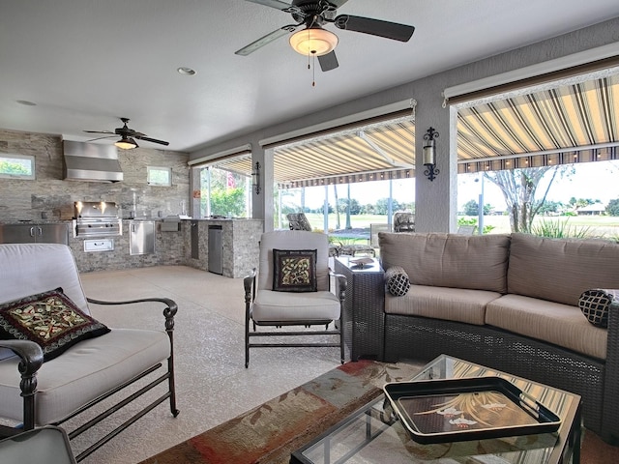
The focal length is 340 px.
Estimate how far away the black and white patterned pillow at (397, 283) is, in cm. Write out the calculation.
Edge pixels: (397, 266), (397, 297)
Real size ≈ 23.3 cm
Size in pixels = 297 − 266 = 31 px
Distance from the camera = focal length × real size / size in pixels = 340 × 23.3 / 31 = 255.5 cm
